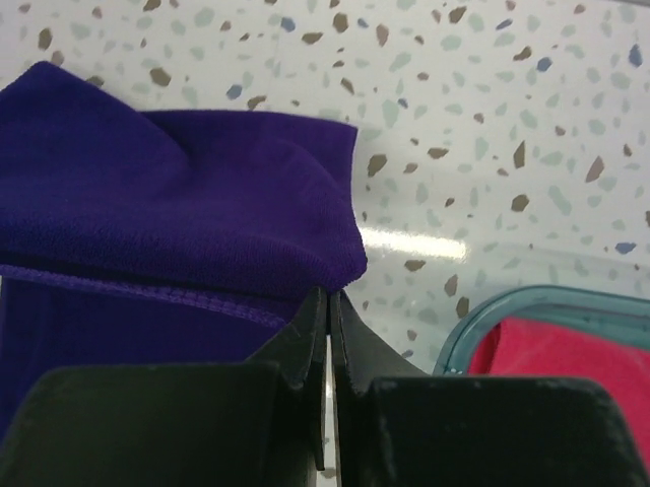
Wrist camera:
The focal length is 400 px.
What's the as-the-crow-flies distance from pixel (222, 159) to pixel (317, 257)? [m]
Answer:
Best guess: 0.204 meters.
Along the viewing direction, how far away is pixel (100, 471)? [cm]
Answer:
I'd estimate 2.9 centimeters.
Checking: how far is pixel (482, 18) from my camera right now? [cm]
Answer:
Roughly 37.8 centimeters from the viewpoint.
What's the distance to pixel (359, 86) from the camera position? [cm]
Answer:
37.4 centimeters, roughly.
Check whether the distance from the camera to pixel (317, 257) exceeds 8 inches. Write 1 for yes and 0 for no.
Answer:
0
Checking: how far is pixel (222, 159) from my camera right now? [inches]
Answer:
About 12.6 inches from the camera.
